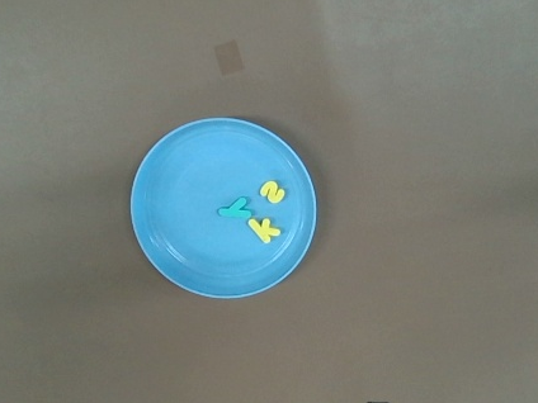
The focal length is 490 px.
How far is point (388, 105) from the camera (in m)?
0.51
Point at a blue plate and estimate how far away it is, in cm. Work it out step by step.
Position in the image: (222, 240)
Edges: (131, 207), (315, 207)
Apparent size = 315 - 131 = 184 px
Real size ~ 19.7 cm
Depth = focal length * real size / apparent size = 490 * 19.7 / 184 = 52.5 cm
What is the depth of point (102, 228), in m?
0.56
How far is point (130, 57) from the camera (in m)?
0.51
